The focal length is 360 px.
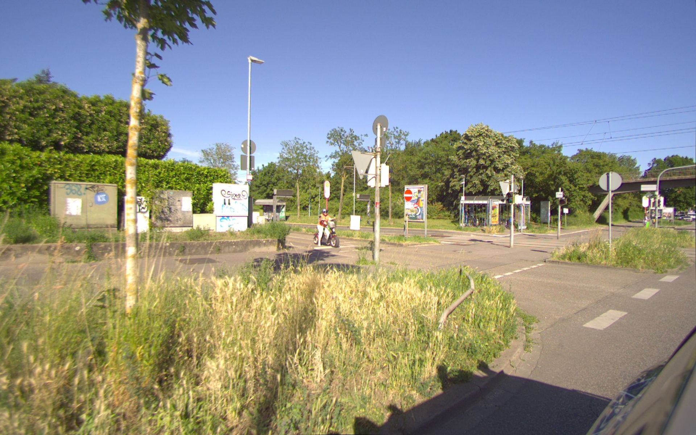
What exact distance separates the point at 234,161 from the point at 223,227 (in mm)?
53850

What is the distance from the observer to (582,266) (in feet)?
36.1

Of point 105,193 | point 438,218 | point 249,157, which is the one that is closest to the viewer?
point 105,193

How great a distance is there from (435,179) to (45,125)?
137 ft

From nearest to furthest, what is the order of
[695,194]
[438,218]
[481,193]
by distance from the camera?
[481,193] → [438,218] → [695,194]

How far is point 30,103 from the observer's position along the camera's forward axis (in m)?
9.88

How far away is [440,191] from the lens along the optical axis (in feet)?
151

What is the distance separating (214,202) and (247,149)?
128 inches

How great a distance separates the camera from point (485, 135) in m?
39.4

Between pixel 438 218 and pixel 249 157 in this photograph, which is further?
pixel 438 218

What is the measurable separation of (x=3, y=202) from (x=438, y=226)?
28.5 m

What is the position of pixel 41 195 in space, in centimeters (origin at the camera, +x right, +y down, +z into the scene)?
(-774, -44, 924)

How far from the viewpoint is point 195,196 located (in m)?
11.6

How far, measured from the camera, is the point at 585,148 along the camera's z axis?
54762 millimetres

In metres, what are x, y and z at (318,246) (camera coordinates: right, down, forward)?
(-1.01, 1.31, 14.97)

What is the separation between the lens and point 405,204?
16975mm

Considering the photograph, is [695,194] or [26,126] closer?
[26,126]

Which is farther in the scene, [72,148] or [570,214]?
[570,214]

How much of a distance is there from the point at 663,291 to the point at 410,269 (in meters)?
5.21

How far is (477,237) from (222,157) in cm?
5077

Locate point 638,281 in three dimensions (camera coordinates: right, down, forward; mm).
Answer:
(7047, 1562, 8587)

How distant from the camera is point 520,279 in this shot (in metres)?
8.56

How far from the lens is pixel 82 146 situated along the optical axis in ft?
35.6
